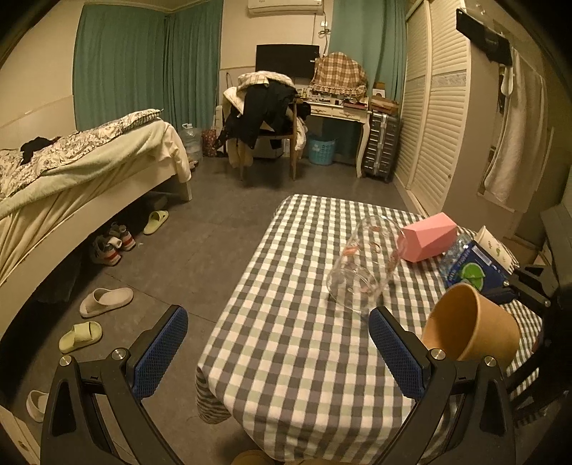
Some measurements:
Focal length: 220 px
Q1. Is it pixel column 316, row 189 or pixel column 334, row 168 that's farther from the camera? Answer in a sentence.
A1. Pixel column 334, row 168 is deeper.

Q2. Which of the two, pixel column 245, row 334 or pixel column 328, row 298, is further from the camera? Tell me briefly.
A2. Pixel column 328, row 298, I'd say.

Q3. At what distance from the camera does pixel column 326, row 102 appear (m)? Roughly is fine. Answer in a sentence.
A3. The depth is 1.83 m.

